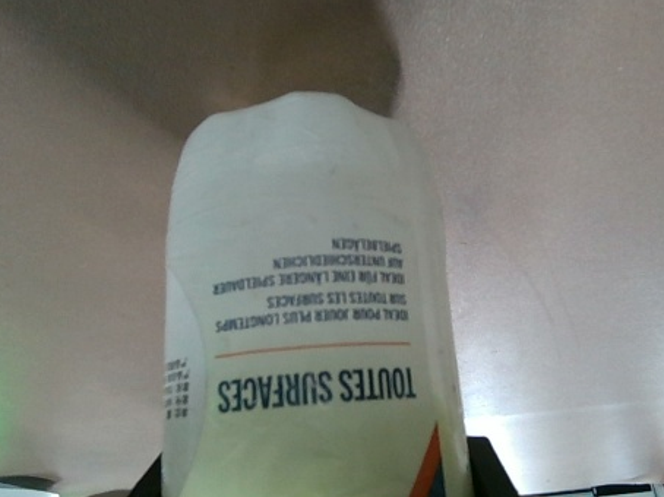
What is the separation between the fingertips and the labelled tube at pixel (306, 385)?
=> 6.4 cm.
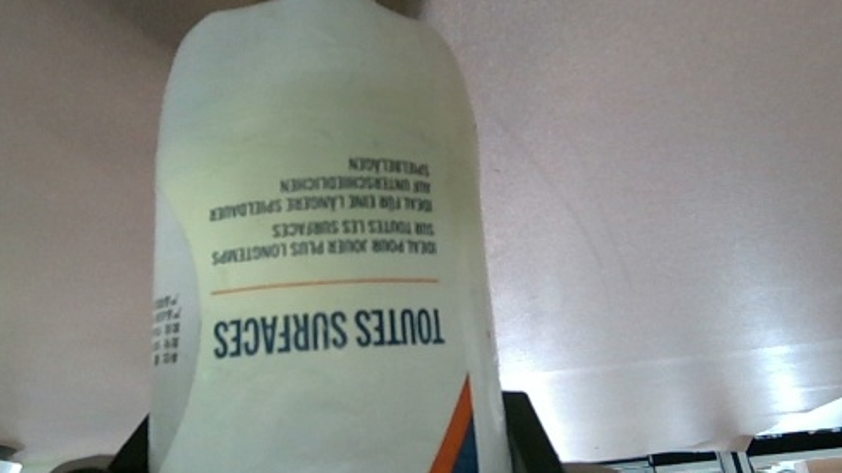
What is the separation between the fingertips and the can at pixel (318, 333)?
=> 6.4 cm.
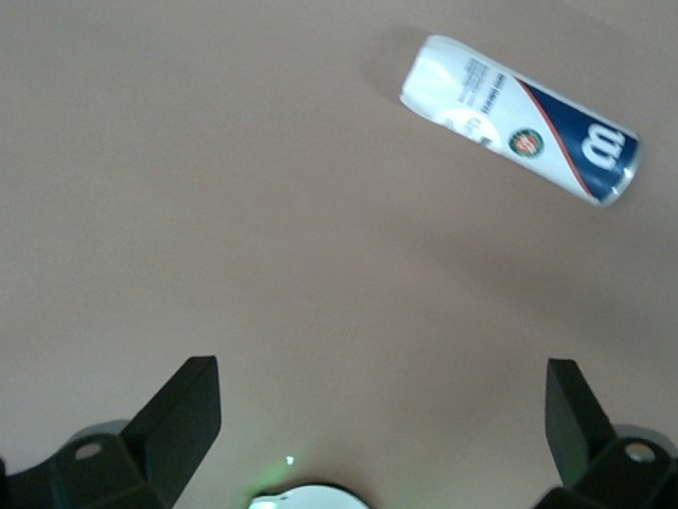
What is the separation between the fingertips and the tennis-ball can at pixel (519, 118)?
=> 34.9 cm.
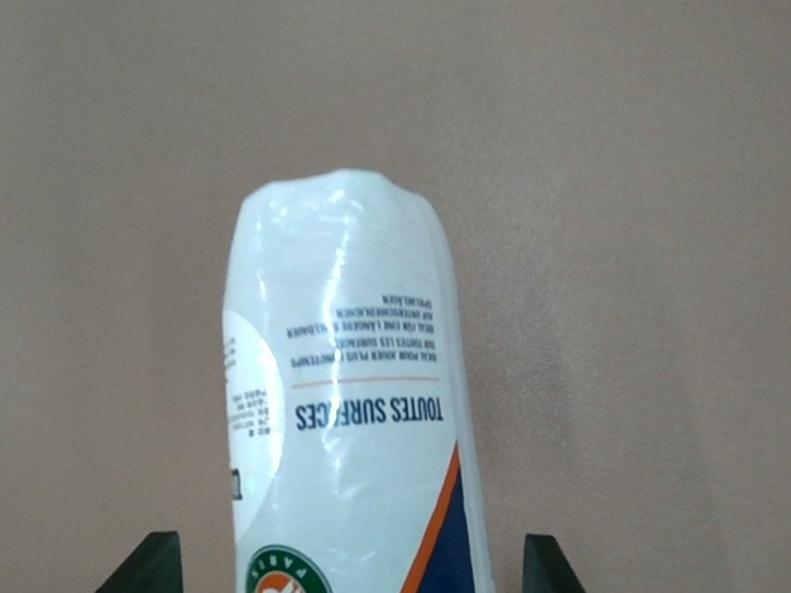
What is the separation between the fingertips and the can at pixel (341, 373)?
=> 5.9 cm.
